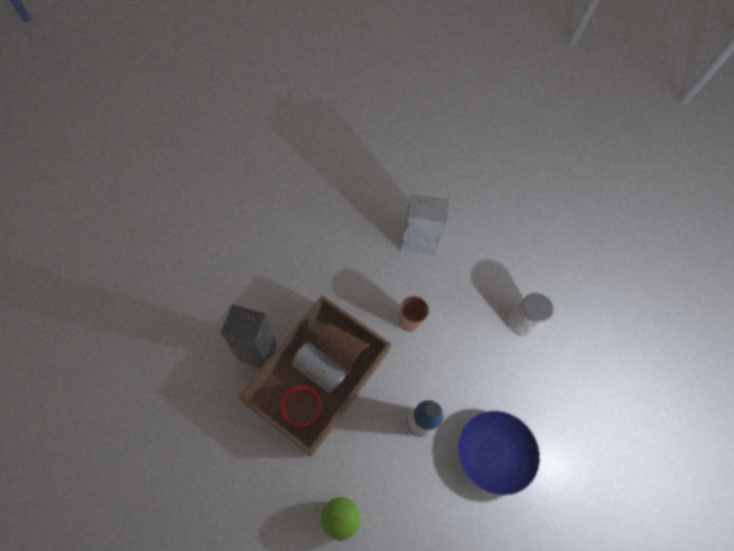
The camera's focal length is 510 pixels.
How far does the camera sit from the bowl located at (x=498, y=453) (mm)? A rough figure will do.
about 1145 millimetres

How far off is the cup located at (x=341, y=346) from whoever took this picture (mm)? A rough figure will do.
about 1120 millimetres

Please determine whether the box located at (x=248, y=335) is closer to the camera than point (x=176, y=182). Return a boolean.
true

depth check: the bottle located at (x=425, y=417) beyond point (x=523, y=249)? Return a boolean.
false

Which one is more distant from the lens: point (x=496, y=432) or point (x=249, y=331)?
point (x=496, y=432)

